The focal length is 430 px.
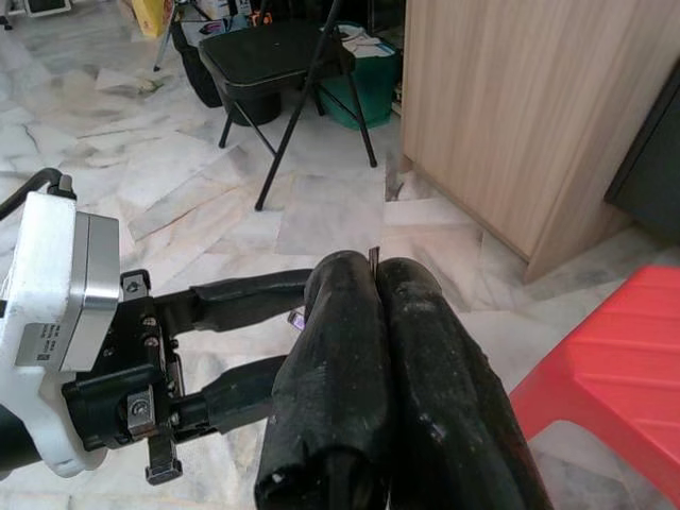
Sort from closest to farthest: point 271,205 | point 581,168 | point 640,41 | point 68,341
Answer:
point 68,341
point 640,41
point 581,168
point 271,205

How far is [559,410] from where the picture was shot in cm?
54.6

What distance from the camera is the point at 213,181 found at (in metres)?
1.525

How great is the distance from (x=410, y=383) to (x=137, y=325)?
0.444 ft

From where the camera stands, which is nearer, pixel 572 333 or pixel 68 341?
pixel 68 341

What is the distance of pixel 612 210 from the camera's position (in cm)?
107.0

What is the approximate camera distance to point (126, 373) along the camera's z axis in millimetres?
146

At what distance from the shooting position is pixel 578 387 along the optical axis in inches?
19.75

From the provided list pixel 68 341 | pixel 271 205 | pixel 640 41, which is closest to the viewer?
pixel 68 341

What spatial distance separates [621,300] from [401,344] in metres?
0.630

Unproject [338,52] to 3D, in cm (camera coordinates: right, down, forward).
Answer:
(-0.1, -54.8, 119.5)

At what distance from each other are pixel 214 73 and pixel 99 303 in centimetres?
131.7

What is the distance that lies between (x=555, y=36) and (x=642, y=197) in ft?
1.332

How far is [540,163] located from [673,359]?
0.515 meters

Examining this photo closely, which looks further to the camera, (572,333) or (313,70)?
(313,70)

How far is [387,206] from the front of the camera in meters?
1.345

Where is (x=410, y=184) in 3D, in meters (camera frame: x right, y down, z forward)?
(0.237, -0.210, 1.407)

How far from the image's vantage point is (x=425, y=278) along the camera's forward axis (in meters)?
0.084

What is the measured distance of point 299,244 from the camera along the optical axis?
126.5 centimetres

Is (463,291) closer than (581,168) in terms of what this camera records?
No

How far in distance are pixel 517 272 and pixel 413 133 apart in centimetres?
50.3

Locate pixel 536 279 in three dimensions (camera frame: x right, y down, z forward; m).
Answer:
(0.521, 0.084, 1.122)

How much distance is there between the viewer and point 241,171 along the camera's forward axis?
1.548 m
